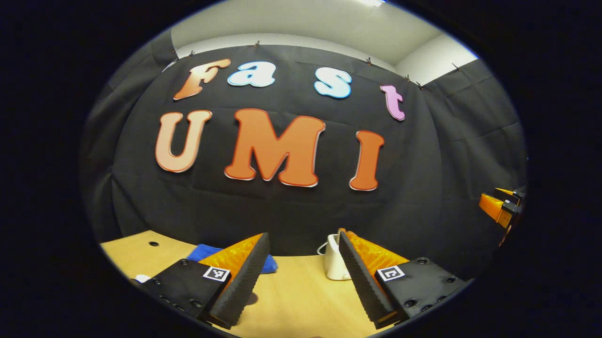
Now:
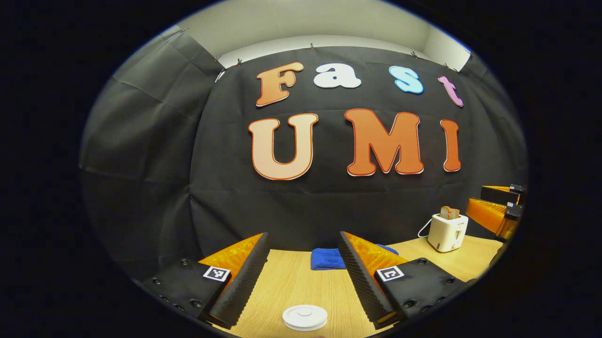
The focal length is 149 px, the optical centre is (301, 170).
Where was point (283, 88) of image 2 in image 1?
[200, 84]
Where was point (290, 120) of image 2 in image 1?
[190, 115]
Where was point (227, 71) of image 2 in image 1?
[177, 61]
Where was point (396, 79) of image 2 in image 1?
[318, 80]
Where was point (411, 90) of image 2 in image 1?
[330, 93]
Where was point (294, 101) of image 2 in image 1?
[202, 97]
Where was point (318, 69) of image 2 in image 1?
[240, 67]
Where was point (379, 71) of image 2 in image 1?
[302, 71]
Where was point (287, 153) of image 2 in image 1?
[179, 147]
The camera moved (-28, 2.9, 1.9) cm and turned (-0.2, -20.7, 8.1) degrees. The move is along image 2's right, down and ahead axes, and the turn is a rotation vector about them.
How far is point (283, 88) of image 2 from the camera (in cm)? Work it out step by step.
Match in image 1: (200, 84)
Lens distortion: too large to triangulate
Depth: about 67.8 cm
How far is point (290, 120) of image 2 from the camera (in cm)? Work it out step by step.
Match in image 1: (190, 115)
Lens distortion: too large to triangulate
Depth: about 62.9 cm
